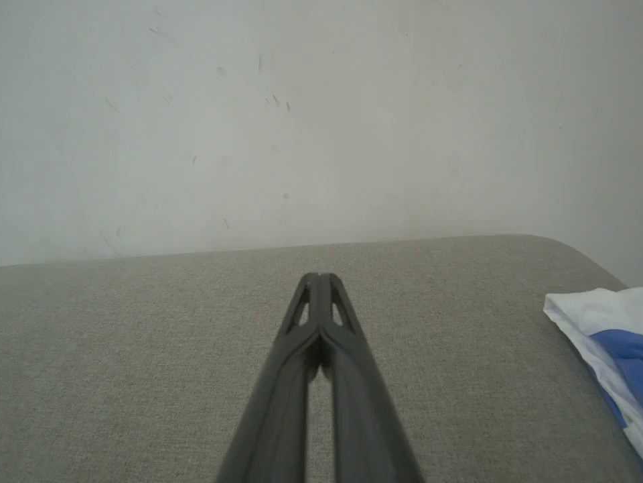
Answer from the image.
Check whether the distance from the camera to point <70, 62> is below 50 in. Yes.
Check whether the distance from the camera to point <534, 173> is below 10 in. No.
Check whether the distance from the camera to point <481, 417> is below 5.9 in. No.
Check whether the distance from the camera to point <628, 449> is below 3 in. No.
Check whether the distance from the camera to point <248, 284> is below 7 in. No.
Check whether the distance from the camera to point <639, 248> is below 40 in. Yes.
